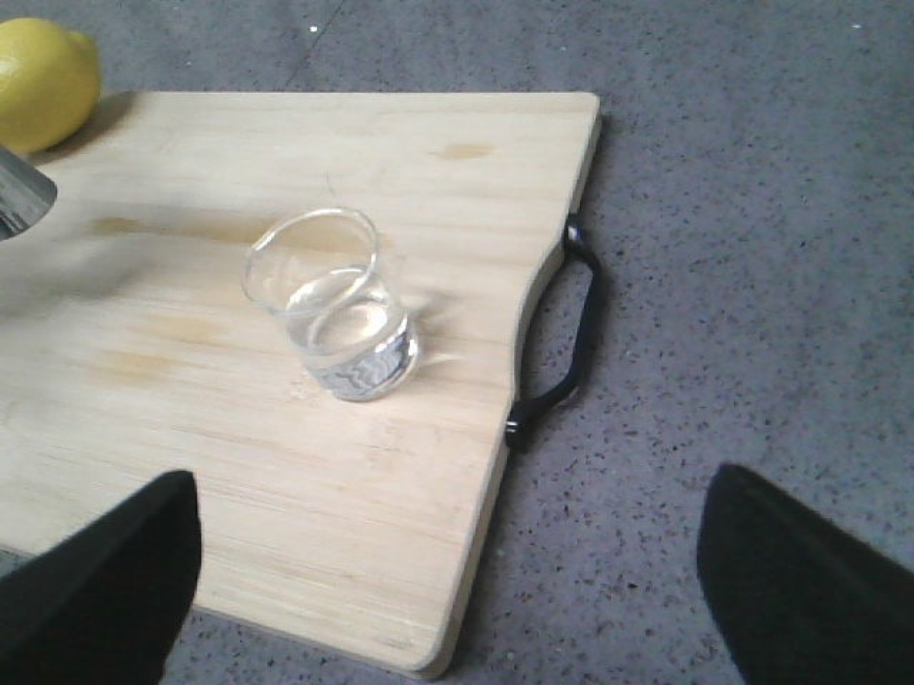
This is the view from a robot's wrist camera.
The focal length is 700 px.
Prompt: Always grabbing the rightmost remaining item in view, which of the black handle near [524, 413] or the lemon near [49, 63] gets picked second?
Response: the lemon

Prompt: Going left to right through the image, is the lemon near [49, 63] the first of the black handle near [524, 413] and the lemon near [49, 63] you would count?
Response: yes

